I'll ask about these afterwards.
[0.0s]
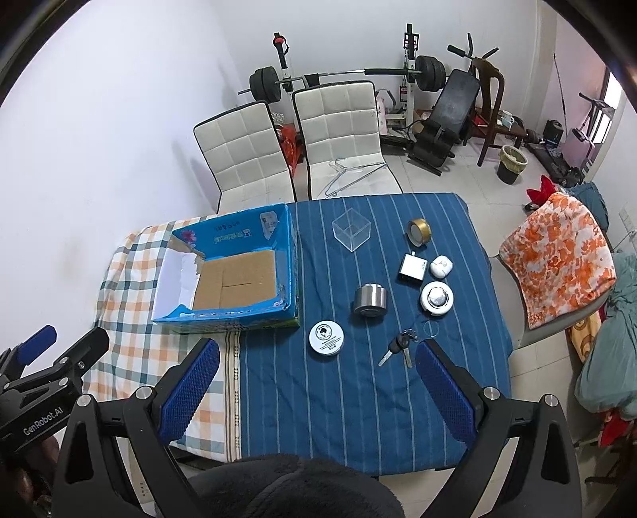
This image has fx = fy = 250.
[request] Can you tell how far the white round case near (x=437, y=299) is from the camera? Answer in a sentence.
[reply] Seen from the camera, the white round case near (x=437, y=299) lies at a depth of 45.8 cm.
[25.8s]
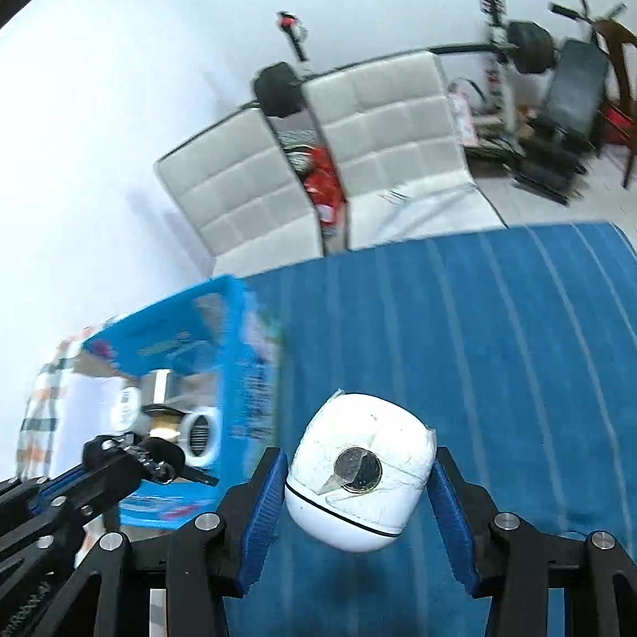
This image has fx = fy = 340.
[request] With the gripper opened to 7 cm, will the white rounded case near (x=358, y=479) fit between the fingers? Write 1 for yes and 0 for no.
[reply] 1
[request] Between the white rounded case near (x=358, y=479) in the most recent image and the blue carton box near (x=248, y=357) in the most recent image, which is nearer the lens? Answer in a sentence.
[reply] Looking at the blue carton box near (x=248, y=357) in the most recent image and the white rounded case near (x=358, y=479) in the most recent image, the camera sits closer to the white rounded case.
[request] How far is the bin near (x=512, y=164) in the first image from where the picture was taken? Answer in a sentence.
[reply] The bin near (x=512, y=164) in the first image appears at a camera distance of 128.1 cm.
